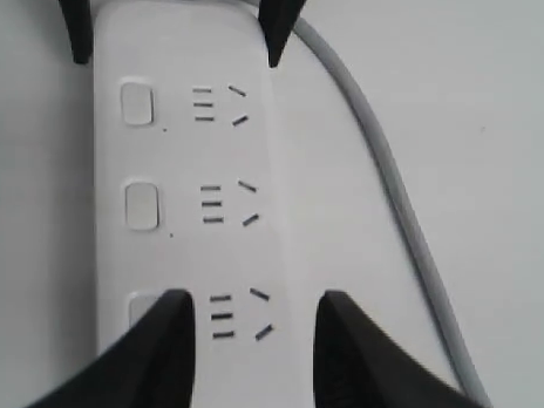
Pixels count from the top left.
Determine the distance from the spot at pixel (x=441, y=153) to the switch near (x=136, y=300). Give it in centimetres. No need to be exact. 16 centimetres.
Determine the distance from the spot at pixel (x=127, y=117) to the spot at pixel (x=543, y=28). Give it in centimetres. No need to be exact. 24 centimetres.
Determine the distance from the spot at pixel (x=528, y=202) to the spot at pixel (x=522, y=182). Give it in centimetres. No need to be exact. 1 centimetre.
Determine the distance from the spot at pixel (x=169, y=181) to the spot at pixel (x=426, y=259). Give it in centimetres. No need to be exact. 12 centimetres.
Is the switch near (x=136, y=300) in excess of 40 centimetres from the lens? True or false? False.
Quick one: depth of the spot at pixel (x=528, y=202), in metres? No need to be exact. 0.28 metres.
